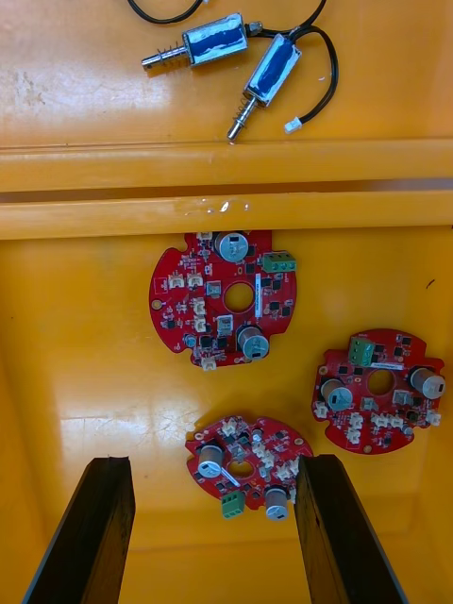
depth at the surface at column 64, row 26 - 0.19 metres
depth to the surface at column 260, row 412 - 0.26 metres
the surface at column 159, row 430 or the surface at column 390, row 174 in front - The surface at column 390, row 174
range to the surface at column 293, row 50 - 0.18 metres
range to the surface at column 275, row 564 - 0.29 metres
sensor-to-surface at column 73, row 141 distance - 0.20 metres
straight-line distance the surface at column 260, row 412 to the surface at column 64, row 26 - 0.26 metres
